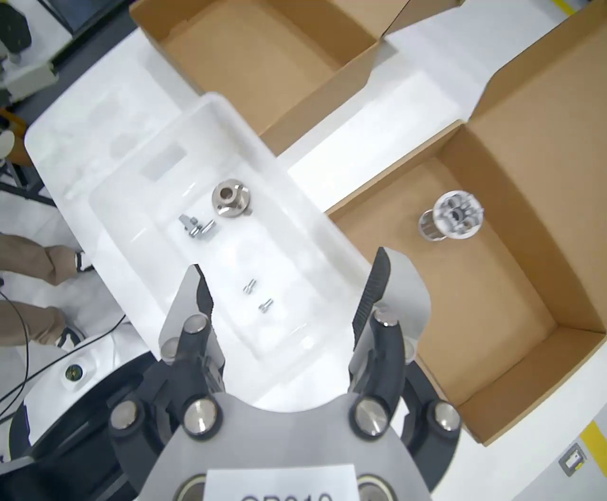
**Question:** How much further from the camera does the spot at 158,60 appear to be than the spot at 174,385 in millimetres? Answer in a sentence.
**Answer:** Along the optical axis, the spot at 158,60 is offset behind the spot at 174,385 by 305 mm.

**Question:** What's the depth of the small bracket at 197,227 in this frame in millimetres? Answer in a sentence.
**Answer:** The small bracket at 197,227 is at a depth of 326 mm.

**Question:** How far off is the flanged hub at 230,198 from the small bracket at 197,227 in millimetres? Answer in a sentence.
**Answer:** Taking depth into account, the small bracket at 197,227 and the flanged hub at 230,198 are 63 mm apart.

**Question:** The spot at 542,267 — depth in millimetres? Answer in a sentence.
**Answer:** The distance between the lens and the spot at 542,267 is 280 mm.

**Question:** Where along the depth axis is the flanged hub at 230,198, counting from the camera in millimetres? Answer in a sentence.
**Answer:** The distance between the camera and the flanged hub at 230,198 comes out to 334 mm.

